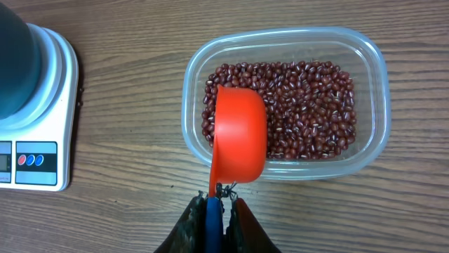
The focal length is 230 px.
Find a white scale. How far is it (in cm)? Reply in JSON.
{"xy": [36, 129], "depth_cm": 29.1}
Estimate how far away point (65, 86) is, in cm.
29.1
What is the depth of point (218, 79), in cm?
21.9
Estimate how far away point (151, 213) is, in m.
0.26
